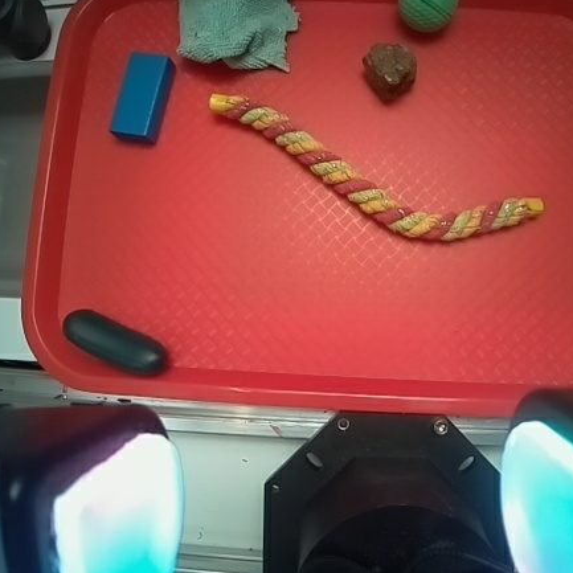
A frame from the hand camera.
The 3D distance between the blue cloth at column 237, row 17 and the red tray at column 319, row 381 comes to 0.281 metres.
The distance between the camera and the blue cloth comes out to 0.327 metres.
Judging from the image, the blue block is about 0.070 metres long.
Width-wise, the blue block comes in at 0.037 metres.
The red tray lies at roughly 0.311 metres from the camera.
